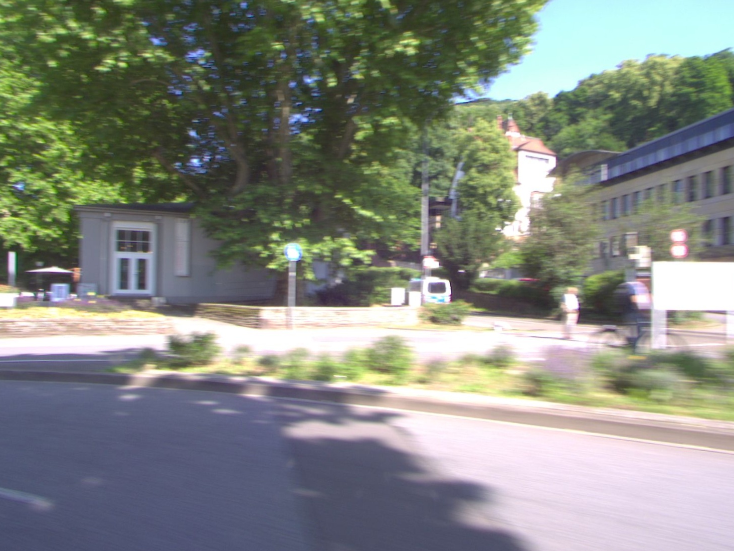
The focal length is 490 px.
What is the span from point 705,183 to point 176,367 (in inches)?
1541

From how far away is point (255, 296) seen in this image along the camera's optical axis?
94.8ft

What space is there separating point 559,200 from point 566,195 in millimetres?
866

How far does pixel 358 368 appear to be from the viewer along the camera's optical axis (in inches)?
284

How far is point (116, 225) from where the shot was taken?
2653 centimetres

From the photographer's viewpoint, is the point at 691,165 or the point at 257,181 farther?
the point at 691,165

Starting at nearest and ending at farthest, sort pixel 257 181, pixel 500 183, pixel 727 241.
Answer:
pixel 257 181, pixel 727 241, pixel 500 183

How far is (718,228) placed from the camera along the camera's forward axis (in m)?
34.0

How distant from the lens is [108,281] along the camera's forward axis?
26130mm

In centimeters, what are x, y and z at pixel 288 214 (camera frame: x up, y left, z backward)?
(269, 358, -2251)

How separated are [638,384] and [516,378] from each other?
5.62 feet

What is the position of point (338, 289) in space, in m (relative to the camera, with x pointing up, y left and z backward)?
(-0.69, 1.49, -25.52)

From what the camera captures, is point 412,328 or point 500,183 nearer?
point 412,328

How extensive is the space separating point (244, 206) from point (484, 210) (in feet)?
179

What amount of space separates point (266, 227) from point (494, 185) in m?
54.1

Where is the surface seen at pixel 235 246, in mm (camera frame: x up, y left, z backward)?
(1213, 5702, -21316)

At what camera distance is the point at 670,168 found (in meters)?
38.4

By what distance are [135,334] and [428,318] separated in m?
11.7

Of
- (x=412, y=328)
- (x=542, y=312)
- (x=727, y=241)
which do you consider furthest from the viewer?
(x=727, y=241)

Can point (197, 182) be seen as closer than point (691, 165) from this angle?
Yes

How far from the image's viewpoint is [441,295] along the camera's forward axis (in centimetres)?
3326

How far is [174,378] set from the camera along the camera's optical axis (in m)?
7.44

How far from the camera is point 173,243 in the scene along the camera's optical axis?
27.3 metres
